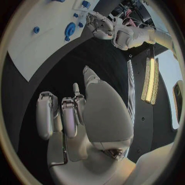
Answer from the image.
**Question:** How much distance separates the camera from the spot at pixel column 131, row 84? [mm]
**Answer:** About 1383 mm

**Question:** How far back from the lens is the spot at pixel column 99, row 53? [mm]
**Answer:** About 1052 mm

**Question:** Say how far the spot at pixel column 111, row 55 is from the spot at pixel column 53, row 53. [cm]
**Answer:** About 151.5 cm

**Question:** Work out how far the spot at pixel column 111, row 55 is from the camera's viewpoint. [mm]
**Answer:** About 1299 mm

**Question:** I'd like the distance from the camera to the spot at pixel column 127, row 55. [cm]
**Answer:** About 197.4 cm

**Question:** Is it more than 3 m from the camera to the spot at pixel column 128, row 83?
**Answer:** No

